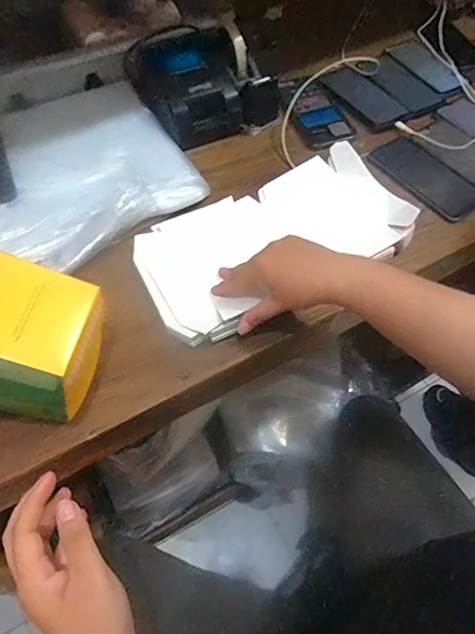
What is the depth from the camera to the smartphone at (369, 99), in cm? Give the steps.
Edges: (328, 73), (391, 127)
True size across the line of sight ≈ 13.7 cm
Apparent size = sqrt((391 - 328)^2 + (127 - 73)^2) = 83 px
Focal length ≈ 440 px
Depth = focal length * true size / apparent size = 440 * 13.7 / 83 = 72.6 cm
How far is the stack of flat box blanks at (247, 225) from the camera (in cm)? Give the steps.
Edges: (164, 325), (412, 203)
True size across the line of sight ≈ 34.2 cm
Apparent size = sqrt((412 - 164)^2 + (325 - 203)^2) = 276 px
Depth = focal length * true size / apparent size = 440 * 34.2 / 276 = 54.5 cm
